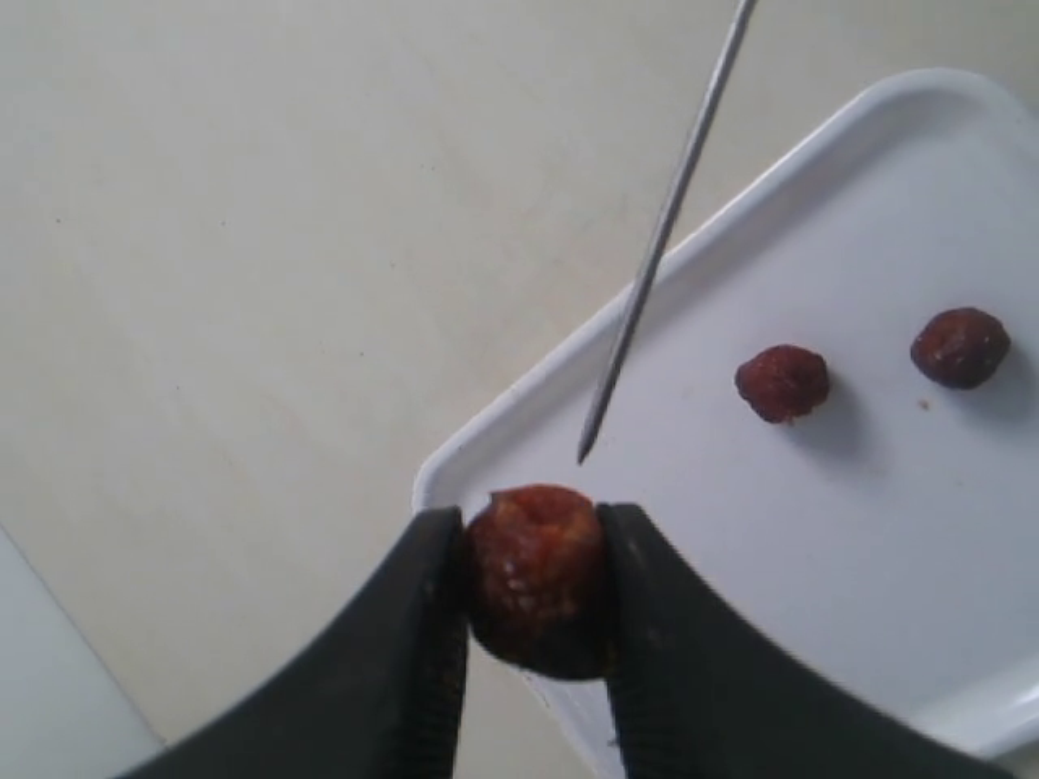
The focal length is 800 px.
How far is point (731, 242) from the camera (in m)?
0.274
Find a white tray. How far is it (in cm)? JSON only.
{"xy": [867, 528], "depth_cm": 27.2}
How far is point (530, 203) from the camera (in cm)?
30.5
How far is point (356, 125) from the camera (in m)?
0.329
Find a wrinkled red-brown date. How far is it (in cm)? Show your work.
Location: (536, 544)
Edge pixels: (532, 485), (538, 672)
Apparent span = √((538 − 532)² + (672 − 485)²) = 187 px
True span ≈ 2.5 cm
Distance = focal length × true span ÷ apparent span = 800 × 2.5 ÷ 187 = 10.7 cm
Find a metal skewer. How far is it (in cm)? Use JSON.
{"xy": [698, 137], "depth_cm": 27.7}
